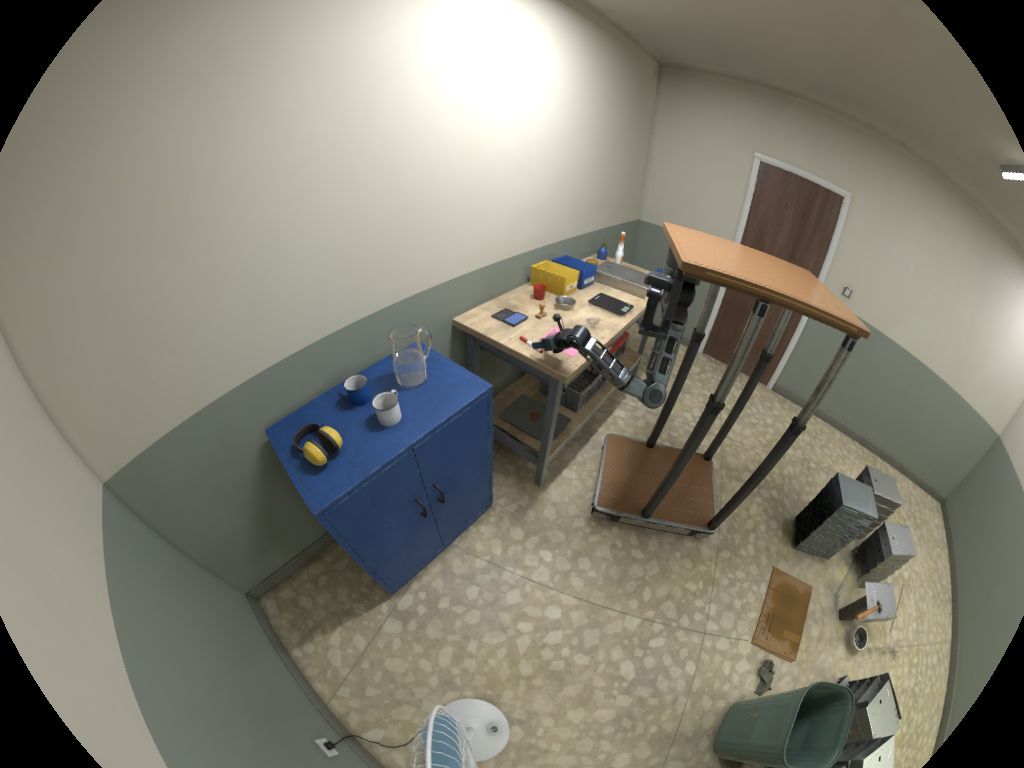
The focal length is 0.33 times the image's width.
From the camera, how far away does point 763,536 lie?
1.584 metres

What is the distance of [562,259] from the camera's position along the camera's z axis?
200.4cm

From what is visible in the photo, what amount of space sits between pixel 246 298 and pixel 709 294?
1.784 m

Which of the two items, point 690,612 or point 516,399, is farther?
point 516,399

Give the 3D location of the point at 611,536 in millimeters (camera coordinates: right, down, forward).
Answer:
(546, 837, 1676)

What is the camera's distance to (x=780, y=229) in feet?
6.566

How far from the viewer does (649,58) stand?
168.9 cm

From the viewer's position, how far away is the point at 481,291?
1.663 m

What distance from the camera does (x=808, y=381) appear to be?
237.9cm

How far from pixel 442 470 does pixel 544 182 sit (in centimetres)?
153.5

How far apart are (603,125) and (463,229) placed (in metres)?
1.373

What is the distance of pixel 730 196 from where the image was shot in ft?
7.096

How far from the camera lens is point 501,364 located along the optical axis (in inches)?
83.91

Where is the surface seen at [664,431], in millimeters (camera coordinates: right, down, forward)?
(1111, 346, 2281)

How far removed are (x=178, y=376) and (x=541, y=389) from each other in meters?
1.901

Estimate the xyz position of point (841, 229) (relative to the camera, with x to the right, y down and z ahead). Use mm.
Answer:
(2654, -1244, 1587)

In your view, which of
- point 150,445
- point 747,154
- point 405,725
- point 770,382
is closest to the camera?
point 150,445

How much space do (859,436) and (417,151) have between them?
4.237m

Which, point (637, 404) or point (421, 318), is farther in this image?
point (637, 404)

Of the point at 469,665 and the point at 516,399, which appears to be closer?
the point at 469,665

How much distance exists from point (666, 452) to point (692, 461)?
187 mm

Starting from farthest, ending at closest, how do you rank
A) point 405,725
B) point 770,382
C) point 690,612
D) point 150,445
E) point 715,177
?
point 770,382
point 715,177
point 690,612
point 405,725
point 150,445

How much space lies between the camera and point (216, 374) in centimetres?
78.8
